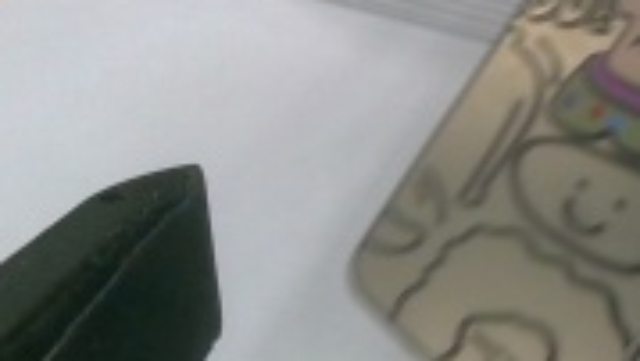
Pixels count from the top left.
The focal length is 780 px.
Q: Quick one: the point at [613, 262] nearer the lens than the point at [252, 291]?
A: Yep.
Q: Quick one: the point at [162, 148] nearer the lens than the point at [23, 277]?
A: Nope.
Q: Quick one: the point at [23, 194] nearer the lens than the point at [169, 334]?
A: Nope.
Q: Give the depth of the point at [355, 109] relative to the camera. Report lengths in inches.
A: 13.2
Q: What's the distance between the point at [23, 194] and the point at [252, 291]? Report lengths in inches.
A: 4.1
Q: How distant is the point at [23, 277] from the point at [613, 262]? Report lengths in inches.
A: 4.3
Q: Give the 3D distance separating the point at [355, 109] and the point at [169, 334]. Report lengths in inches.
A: 10.2
